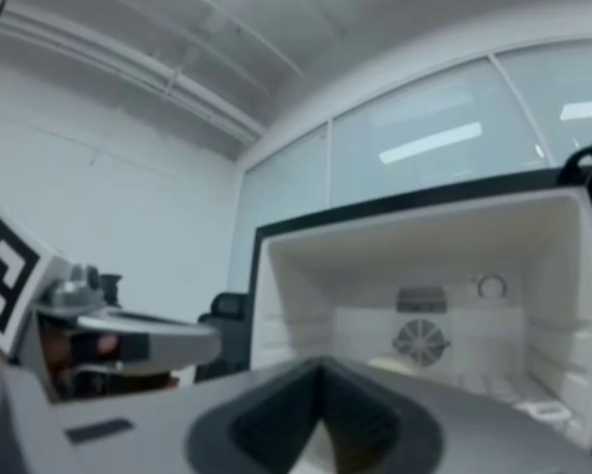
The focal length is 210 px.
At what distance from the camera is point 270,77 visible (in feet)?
7.276

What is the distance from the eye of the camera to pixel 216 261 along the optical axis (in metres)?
1.920

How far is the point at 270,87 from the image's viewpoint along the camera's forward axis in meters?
2.287

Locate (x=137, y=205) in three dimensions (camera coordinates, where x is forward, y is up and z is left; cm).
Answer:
(150.8, 26.5, 125.5)

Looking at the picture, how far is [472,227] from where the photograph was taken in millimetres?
172

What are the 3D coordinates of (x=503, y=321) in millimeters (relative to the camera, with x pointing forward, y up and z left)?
(218, -124, -315)

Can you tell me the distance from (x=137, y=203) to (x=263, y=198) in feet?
3.347

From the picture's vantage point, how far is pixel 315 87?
1.742m

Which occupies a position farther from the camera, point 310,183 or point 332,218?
point 310,183

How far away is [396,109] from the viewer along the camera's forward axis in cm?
106.2

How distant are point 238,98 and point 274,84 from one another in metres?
0.473

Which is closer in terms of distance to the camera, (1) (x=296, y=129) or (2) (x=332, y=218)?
(2) (x=332, y=218)

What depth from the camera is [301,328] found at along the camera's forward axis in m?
0.330

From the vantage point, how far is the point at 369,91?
125.6 centimetres

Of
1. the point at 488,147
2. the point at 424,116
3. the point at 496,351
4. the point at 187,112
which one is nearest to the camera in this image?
the point at 496,351

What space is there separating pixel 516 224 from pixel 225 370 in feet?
4.394

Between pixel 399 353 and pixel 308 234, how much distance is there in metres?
0.262

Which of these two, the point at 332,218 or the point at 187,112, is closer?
the point at 332,218

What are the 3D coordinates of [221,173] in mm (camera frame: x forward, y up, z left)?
(2168, 669, 786)

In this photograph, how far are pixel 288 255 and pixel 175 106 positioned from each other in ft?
7.776

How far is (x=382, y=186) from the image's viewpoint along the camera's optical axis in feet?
3.265

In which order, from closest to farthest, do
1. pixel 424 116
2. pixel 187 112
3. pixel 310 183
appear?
pixel 424 116 → pixel 310 183 → pixel 187 112

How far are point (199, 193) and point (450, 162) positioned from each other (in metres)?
1.962
